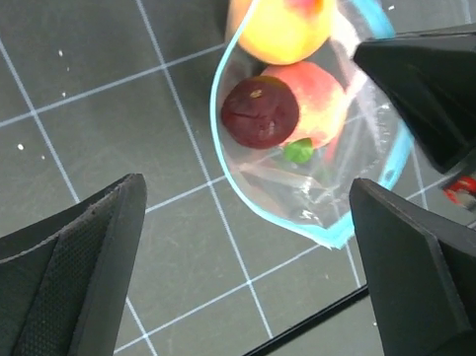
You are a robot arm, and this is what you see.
Find the depth of the peach-like fruit at 287,29. (in millimeters) Number only. Answer: 256
Can I get the width of the dark maroon round fruit at 261,108? (in millimeters) Number only. Answer: 50
